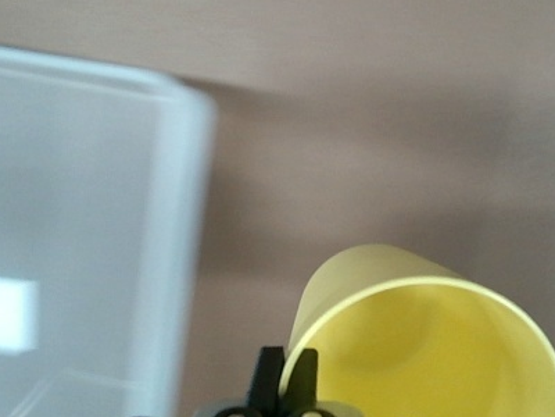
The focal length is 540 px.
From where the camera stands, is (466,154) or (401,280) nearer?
(401,280)

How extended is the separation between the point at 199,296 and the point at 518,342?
0.21m

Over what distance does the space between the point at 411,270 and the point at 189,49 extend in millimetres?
203

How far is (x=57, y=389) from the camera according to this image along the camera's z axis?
0.36 meters

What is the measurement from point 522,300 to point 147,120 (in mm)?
249

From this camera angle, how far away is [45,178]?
327 mm

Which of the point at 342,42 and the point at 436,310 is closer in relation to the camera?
the point at 436,310

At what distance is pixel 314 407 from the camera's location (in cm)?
12.3

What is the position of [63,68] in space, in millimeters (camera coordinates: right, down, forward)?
(-121, -79, 311)

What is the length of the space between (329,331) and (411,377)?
4.0 centimetres

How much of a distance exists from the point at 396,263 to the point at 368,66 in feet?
0.51

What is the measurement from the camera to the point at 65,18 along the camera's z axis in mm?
306

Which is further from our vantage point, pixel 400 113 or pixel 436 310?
pixel 400 113

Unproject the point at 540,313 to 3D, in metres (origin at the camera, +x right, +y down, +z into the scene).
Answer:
(0.163, 0.065, 0.321)

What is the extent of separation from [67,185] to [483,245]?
0.25m

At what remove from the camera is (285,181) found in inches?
12.45

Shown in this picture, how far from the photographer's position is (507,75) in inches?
11.53

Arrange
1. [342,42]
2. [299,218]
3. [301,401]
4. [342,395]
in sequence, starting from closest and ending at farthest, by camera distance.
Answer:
[301,401] < [342,395] < [342,42] < [299,218]

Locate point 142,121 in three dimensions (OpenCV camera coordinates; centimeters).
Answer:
(-7.7, -5.0, 31.5)

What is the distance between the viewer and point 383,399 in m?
0.22

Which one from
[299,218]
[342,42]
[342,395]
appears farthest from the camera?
[299,218]

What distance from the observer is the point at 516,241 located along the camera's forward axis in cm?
31.3

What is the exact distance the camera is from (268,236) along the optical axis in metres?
0.32
